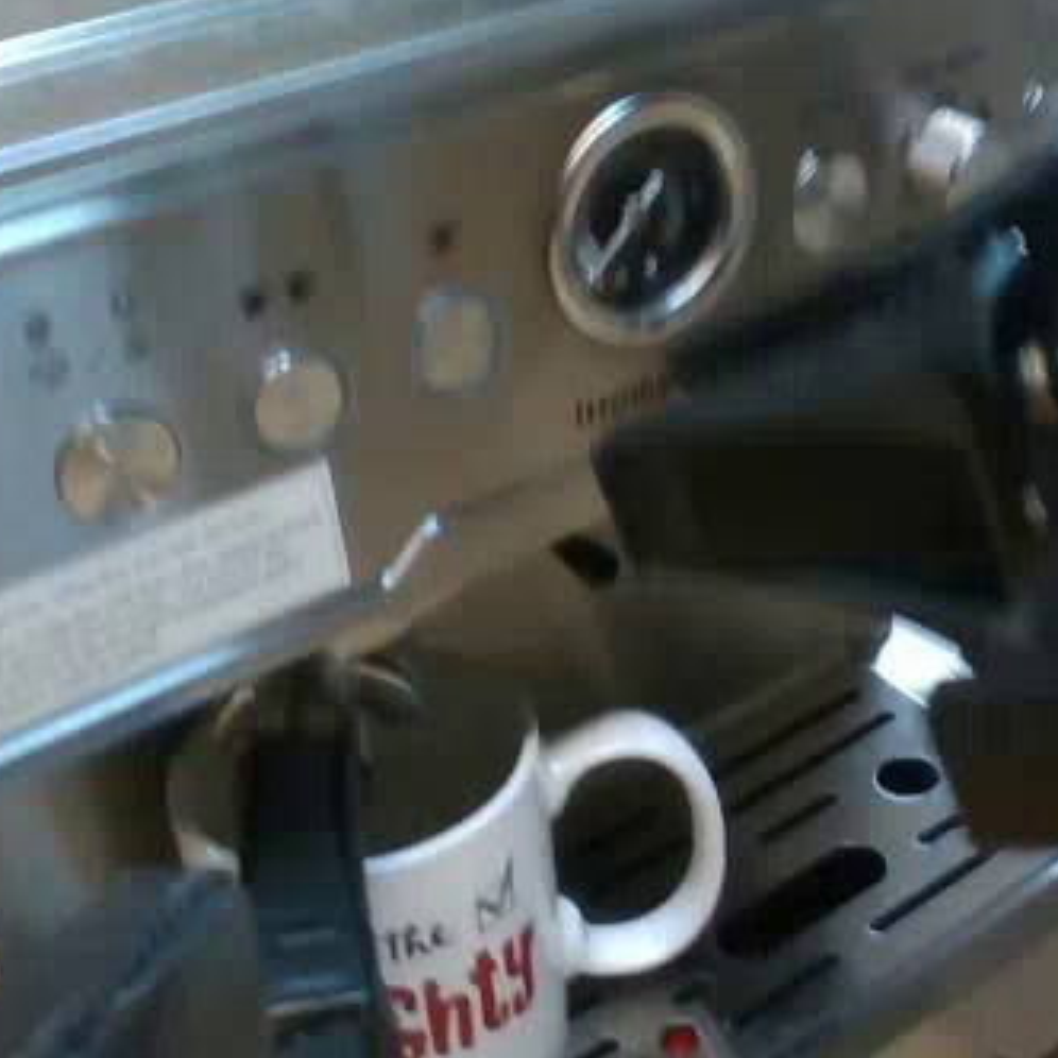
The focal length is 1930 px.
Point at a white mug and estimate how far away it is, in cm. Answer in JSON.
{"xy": [473, 928], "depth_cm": 42.1}
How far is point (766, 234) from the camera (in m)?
0.367
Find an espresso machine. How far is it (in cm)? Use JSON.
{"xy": [234, 94], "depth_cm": 28.5}
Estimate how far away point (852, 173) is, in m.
0.375
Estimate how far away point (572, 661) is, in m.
0.530
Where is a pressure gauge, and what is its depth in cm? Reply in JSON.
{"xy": [658, 180], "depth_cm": 34.5}
